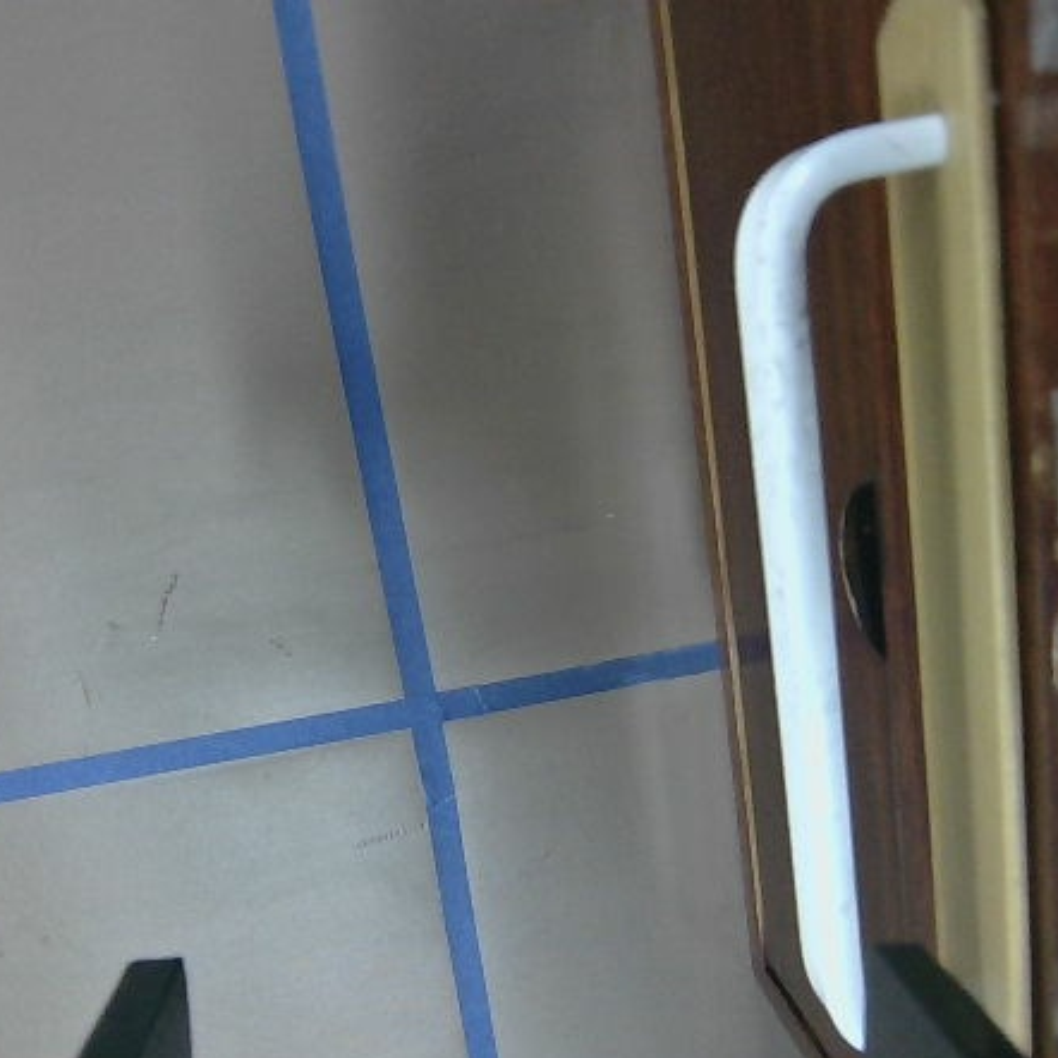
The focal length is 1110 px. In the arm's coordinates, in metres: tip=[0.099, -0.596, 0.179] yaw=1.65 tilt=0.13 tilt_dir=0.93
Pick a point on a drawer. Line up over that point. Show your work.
Drawer: at (853, 360)
Where the gripper would land: (413, 642)
Gap right in the picture ≈ 0.074 m
Gap up in the picture ≈ 0.085 m
Picture right, in the arm's axes = (cos(yaw), sin(yaw)) = (cos(1.65), sin(1.65)) = (-0.079, 0.997)
Picture up, in the arm's axes = (-sin(yaw), cos(yaw)) = (-0.997, -0.079)
Move = gap right × picture right + gap up × picture up = 0.074 × (-0.079, 0.997) + 0.085 × (-0.997, -0.079) = (-0.091, 0.067) m
New position = tip + move = (0.099, -0.596) + (-0.091, 0.067) = (0.008, -0.529) m
Distance to move = √((-0.091)² + 0.067²) = 0.113 m
Lined up already (within 0.02 m)? 0.113 ≥ 0.02, so no
